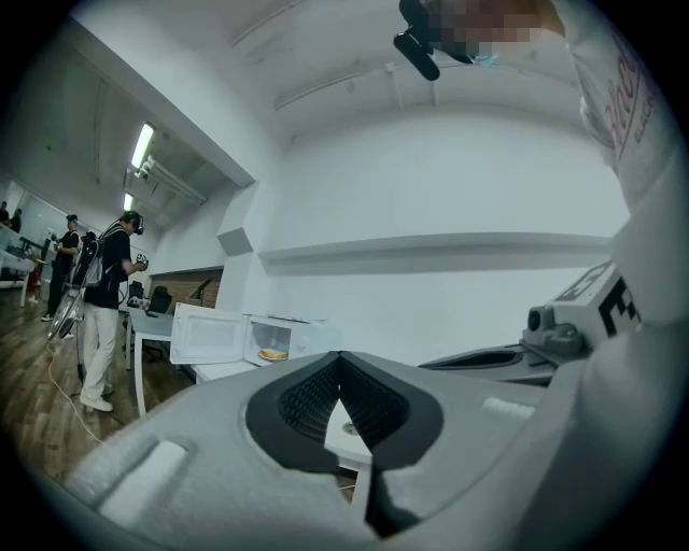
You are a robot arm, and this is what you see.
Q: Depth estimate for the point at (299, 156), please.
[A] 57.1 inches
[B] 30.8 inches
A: A
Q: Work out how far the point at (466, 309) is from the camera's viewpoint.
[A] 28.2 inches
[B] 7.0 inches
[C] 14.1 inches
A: A
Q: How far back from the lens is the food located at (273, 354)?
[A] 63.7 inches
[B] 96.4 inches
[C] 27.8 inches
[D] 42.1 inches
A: C
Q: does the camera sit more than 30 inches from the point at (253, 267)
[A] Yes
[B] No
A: A
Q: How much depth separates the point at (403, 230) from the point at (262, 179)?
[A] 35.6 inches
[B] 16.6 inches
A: B
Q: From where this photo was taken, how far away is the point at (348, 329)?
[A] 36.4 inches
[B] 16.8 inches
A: A
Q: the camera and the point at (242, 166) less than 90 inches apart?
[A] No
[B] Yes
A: B
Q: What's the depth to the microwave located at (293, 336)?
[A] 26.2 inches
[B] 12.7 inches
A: A
